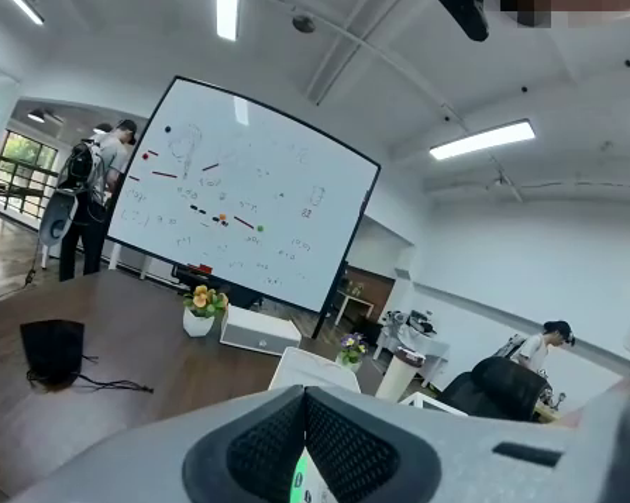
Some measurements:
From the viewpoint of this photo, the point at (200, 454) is 3.8cm away.
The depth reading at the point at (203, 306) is 49.4cm.
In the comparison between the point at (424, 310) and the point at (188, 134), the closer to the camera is the point at (188, 134).
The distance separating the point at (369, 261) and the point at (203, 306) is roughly 416.1cm.
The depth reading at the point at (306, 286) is 105.6cm.
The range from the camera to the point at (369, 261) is 439.9cm.
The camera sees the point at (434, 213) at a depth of 399.2cm.
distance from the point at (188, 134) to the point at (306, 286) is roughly 94.0cm
